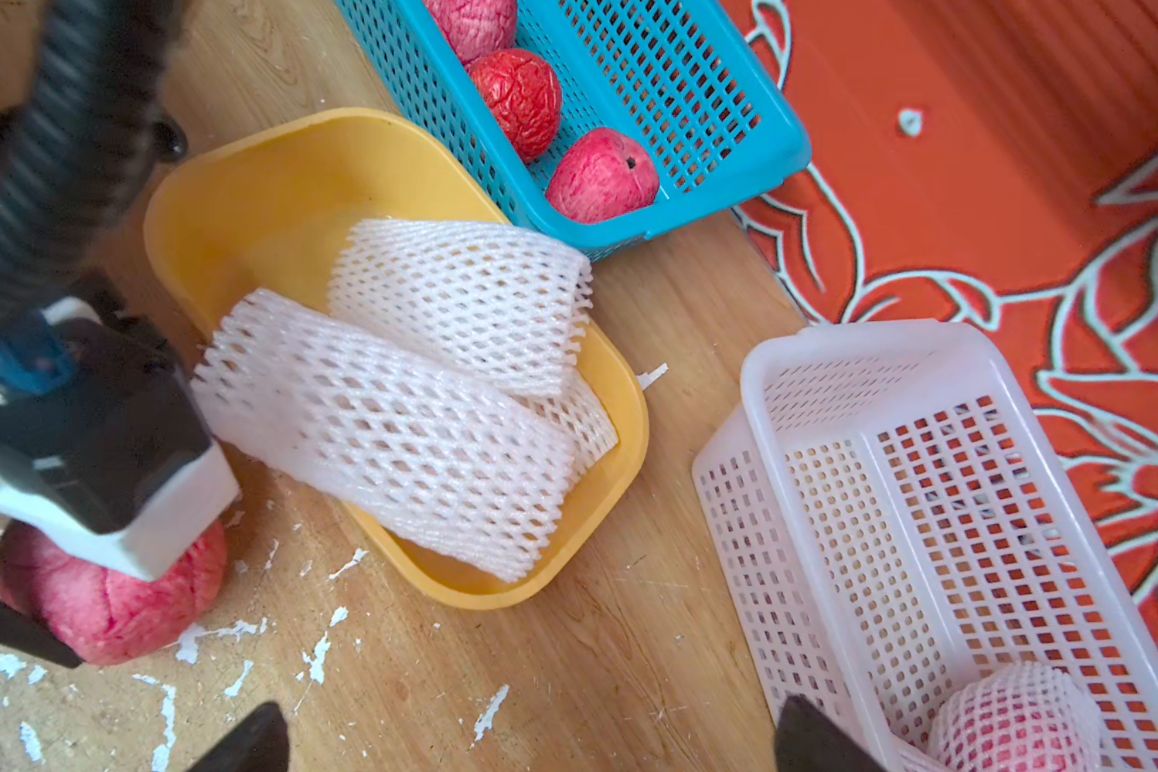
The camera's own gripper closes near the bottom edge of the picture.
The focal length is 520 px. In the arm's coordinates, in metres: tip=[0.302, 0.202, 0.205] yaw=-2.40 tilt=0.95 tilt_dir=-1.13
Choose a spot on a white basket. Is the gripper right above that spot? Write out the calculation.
White basket: pixel (757, 363)
Going straight down, the gripper lands at: (386, 698)
Error right in the image ≈ 0.160 m
Error up in the image ≈ 0.154 m
Image right, in the arm's axes = (cos(yaw), sin(yaw)) = (cos(-2.40), sin(-2.40)) = (-0.737, -0.675)
Image up, in the arm's axes = (-sin(yaw), cos(yaw)) = (0.675, -0.737)
Move = error right × image right + error up × image up = 0.160 × (-0.737, -0.675) + 0.154 × (0.675, -0.737) = (-0.014, -0.221) m
Target = tip + move = (0.302, 0.202) + (-0.014, -0.221) = (0.288, -0.019) m
Length of the move = √((-0.014)² + (-0.221)²) = 0.221 m
Lined up (within 0.02 m)? 0.221 ≥ 0.02, so no
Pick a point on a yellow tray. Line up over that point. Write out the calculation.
Yellow tray: pixel (212, 212)
Going straight down, the gripper lands at: (386, 698)
Error right in the image ≈ -0.117 m
Error up in the image ≈ 0.205 m
Image right, in the arm's axes = (cos(yaw), sin(yaw)) = (cos(-2.40), sin(-2.40)) = (-0.737, -0.675)
Image up, in the arm's axes = (-sin(yaw), cos(yaw)) = (0.675, -0.737)
Move = error right × image right + error up × image up = -0.117 × (-0.737, -0.675) + 0.205 × (0.675, -0.737) = (0.225, -0.072) m
Target = tip + move = (0.302, 0.202) + (0.225, -0.072) = (0.527, 0.130) m
Length of the move = √(0.225² + (-0.072)²) = 0.236 m
Lined up before moving (within 0.02 m)? 0.236 ≥ 0.02, so no
